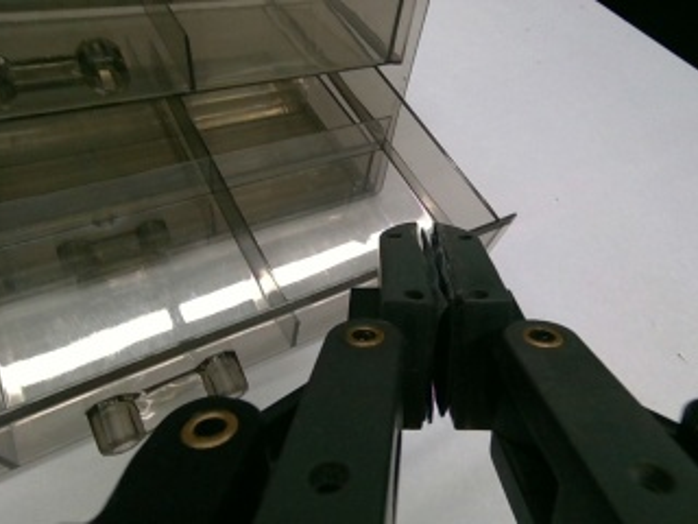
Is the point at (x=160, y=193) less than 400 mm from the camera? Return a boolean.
true
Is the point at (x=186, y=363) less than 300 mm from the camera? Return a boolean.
true
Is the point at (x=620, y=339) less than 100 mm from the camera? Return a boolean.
false
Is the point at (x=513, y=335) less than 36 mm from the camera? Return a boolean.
false
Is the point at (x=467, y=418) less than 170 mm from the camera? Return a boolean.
true
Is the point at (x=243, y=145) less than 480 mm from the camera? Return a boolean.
true
